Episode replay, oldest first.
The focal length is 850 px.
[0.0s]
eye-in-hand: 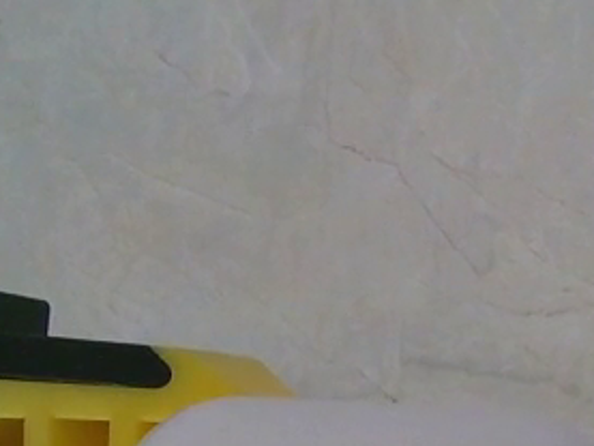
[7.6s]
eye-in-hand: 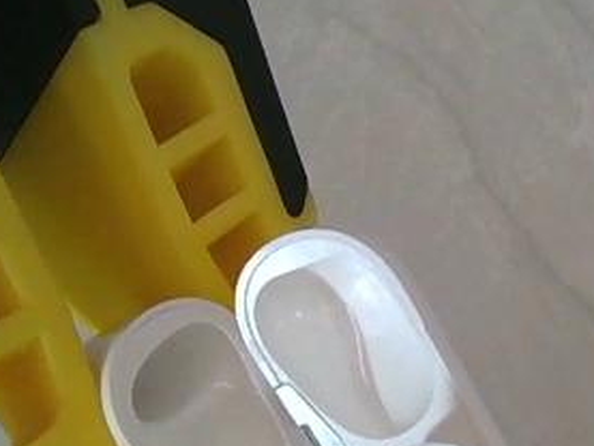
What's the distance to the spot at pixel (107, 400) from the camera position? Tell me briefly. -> Roughly 9.9 centimeters from the viewpoint.
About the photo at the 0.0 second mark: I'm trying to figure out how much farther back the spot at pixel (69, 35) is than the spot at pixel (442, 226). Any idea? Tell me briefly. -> by 10.1 centimeters
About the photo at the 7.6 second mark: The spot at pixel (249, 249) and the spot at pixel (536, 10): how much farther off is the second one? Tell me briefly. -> 34.6 centimeters, approximately.
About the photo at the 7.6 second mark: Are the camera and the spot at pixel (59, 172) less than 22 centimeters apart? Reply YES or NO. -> YES.
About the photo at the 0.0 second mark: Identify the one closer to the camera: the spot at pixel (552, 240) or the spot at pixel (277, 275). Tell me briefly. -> Closer: the spot at pixel (552, 240)
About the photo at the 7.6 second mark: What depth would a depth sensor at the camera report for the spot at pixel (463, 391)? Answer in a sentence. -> I'd estimate 10.3 centimeters.
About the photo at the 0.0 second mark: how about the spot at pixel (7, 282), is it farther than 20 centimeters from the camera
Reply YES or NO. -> YES.
